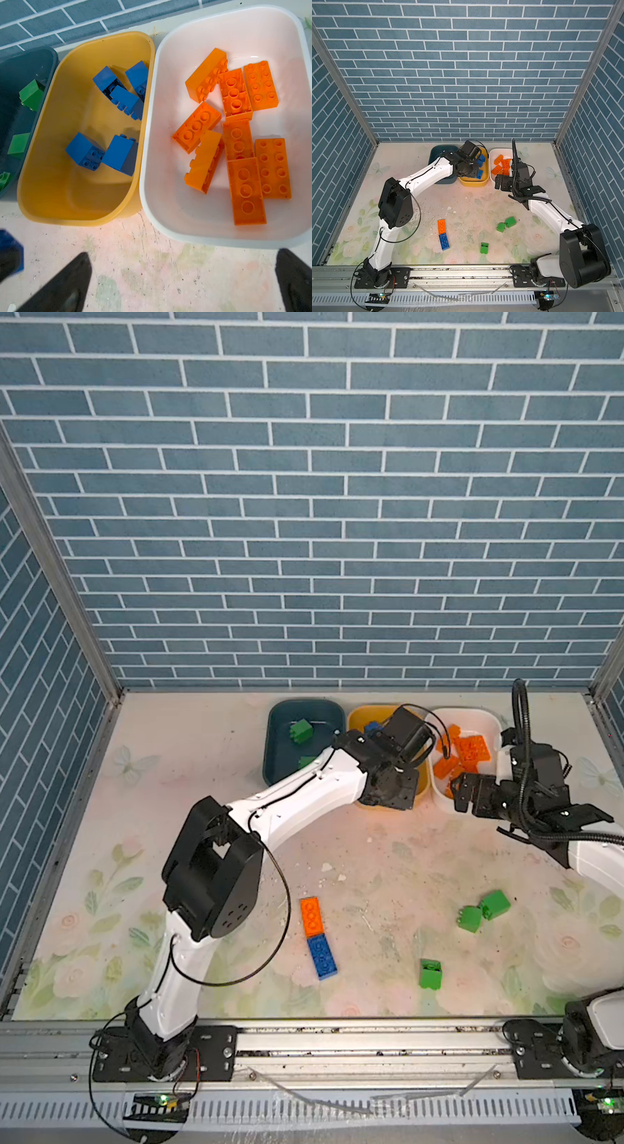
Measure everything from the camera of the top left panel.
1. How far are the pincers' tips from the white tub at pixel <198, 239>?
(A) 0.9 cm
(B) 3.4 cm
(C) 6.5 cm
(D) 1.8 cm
(C)
